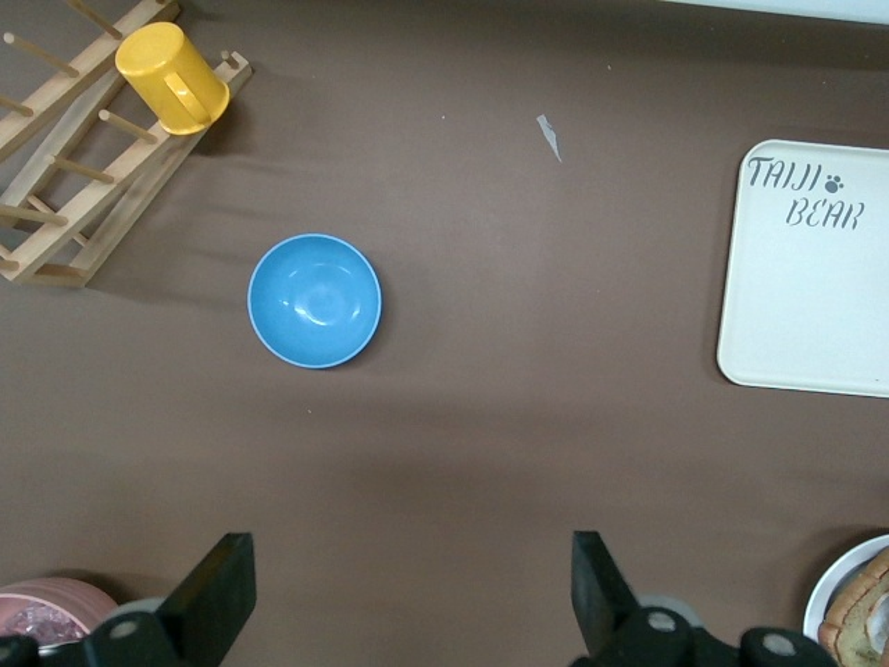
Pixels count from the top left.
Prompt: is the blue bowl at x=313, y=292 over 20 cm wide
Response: No.

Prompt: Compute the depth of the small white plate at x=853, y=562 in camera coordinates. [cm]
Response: Roughly 58.3 cm.

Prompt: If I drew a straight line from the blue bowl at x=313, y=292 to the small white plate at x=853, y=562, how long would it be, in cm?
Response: About 65.5 cm.

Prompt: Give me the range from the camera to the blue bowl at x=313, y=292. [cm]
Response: It's roughly 57.2 cm from the lens.

